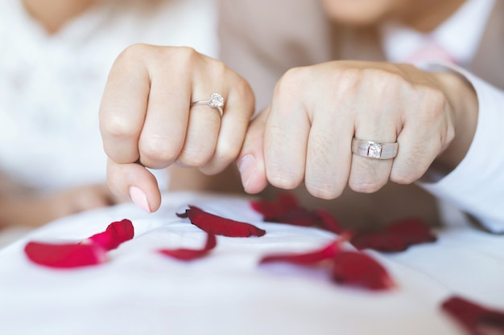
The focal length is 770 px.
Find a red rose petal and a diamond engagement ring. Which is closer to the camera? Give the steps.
Red rose petal: pixel (295, 214), depth ≈ 39.8 cm
Diamond engagement ring: pixel (374, 149), depth ≈ 34.5 cm
Compare the depths: 34.5 < 39.8
Closer: diamond engagement ring
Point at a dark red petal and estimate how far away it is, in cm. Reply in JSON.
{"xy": [394, 236], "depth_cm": 39.7}
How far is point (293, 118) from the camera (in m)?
0.348
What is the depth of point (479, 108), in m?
0.386
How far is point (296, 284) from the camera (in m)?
0.274
